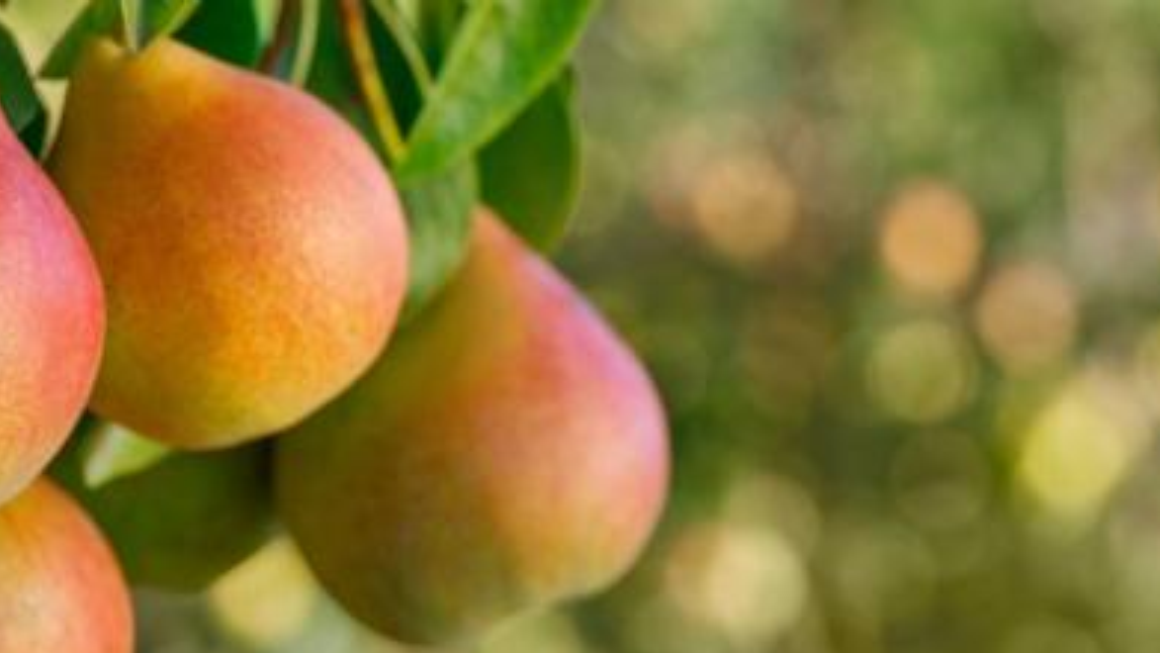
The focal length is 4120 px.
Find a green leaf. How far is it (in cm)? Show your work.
Pixel: (538, 167)
Endpoints: (526, 238), (565, 75)
Apparent size = √((565 − 526)² + (238 − 75)²) = 168 px
Actual size ≈ 3.5 cm
Depth = focal length × actual size ÷ apparent size = 4120 × 3.5 ÷ 168 = 85.8 cm
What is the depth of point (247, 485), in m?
0.829
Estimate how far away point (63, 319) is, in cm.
68.9
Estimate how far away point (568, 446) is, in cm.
83.7
